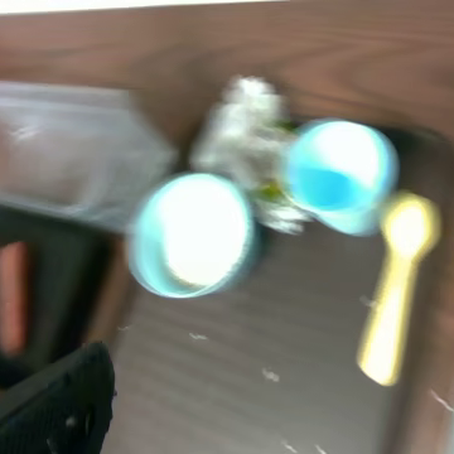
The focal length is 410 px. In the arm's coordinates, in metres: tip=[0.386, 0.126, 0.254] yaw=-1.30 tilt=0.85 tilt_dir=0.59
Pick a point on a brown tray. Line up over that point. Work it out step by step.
Brown tray: pixel (303, 353)
Where the gripper would land: (396, 380)
Offset right in the image ≈ -0.077 m
Offset up in the image ≈ 0.021 m
Image right, in the arm's axes = (cos(yaw), sin(yaw)) = (cos(-1.30), sin(-1.30)) = (0.267, -0.964)
Image up, in the arm's axes = (-sin(yaw), cos(yaw)) = (0.964, 0.267)
Move = offset right · image right + offset up · image up = -0.077 · (0.267, -0.964) + 0.021 · (0.964, 0.267) = (0.000, 0.080) m
New position = tip + move = (0.386, 0.126) + (0.000, 0.080) = (0.386, 0.206) m
Length of the move = √(0.000² + 0.080²) = 0.080 m
Lined up already (within 0.02 m)? 0.080 ≥ 0.02, so no
